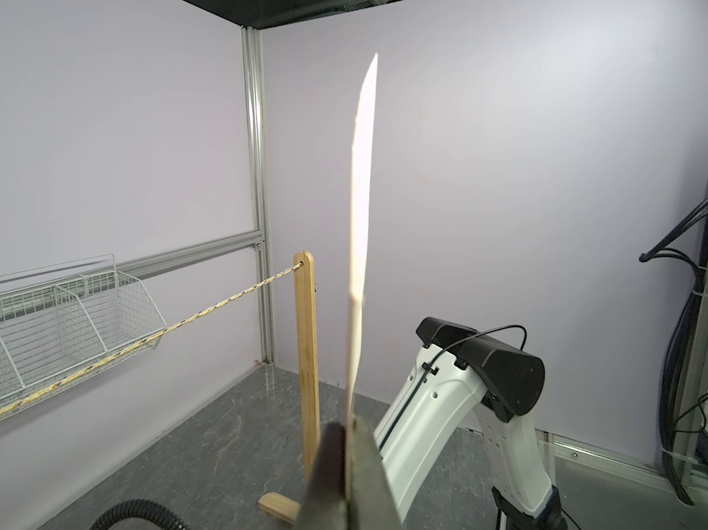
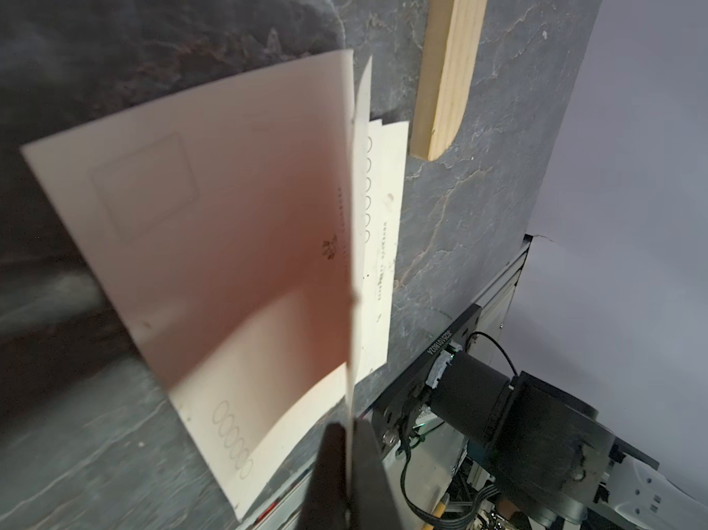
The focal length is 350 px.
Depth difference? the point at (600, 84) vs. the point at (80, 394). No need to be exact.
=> approx. 347mm
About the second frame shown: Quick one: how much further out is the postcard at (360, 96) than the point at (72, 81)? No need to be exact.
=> approx. 58mm
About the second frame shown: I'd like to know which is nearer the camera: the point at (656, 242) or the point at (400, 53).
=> the point at (400, 53)
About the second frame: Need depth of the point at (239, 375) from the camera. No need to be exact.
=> approx. 128mm
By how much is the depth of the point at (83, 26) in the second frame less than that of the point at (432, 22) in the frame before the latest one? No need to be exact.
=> 682mm
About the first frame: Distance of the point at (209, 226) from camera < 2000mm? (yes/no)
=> yes
